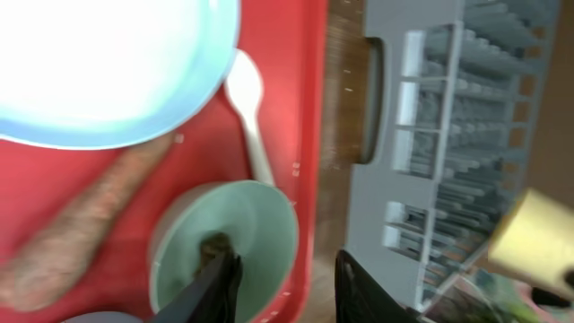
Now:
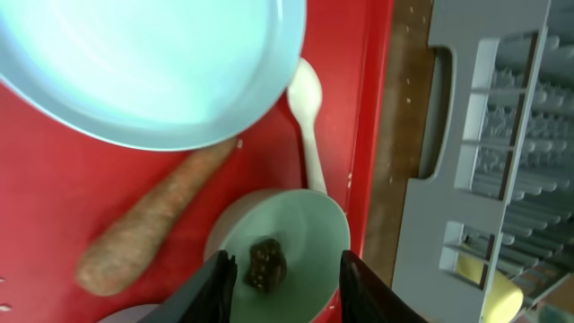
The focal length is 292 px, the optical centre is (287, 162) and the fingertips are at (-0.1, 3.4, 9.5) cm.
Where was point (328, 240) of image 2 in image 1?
[277, 230]
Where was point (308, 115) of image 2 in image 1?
[249, 106]
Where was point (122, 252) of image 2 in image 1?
[49, 261]
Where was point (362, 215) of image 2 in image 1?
[310, 202]
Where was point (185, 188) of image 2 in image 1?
[119, 188]
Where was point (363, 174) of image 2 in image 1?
[308, 162]
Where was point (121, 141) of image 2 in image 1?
[42, 142]
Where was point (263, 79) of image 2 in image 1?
[198, 73]
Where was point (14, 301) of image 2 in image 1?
out of view
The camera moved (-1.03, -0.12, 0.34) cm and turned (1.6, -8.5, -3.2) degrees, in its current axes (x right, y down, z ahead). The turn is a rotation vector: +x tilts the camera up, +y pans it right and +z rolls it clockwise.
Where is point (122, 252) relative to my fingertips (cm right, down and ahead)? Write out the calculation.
In image 1: (49, 261)
Lens distortion: small
Without the rotation = (49, 261) rotated by (-1.6, 8.5, 3.2) degrees = (107, 249)
Disparity in x = 107 − 122 = -15 px
Pixels from centre = 107 − 287 = -180 px
Depth = (focal length × move right − pixels from centre × move ahead) ÷ disparity = (292 × (-1.03) − (-180) × 0.34) ÷ (-15) = (-300.76 − (-61.2)) ÷ (-15) = -239.56 ÷ (-15) = 16.0 cm
Right of the camera ≈ -9.2 cm
Down from the camera ≈ 5.0 cm
From the fingertips = (right, down, depth) − fingertips = (-9.2, 5.0, 16.0) − (-0.1, 3.4, 9.5) = (-9.1, 1.6, 6.5) cm
Would closing now pinch that exact spot? no
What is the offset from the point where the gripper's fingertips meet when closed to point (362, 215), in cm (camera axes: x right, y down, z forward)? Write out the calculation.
In image 1: (310, 202)
Lens distortion: small, but the shift is too small to rely on once the turn is undone
Depth ≈ 29.2 cm
Right of the camera = (x − centre x) × depth ÷ focal length = (362 − 287) × 29.2 ÷ 292 = 7.5 cm
Down from the camera = (y − centre y) × depth ÷ focal length = (215 − 162) × 29.2 ÷ 292 = 5.3 cm
From the fingertips = (right, down, depth) − fingertips = (7.5, 5.3, 29.2) − (-0.1, 3.4, 9.5) = (7.6, 1.9, 19.7) cm
Would closing now pinch that exact spot? no
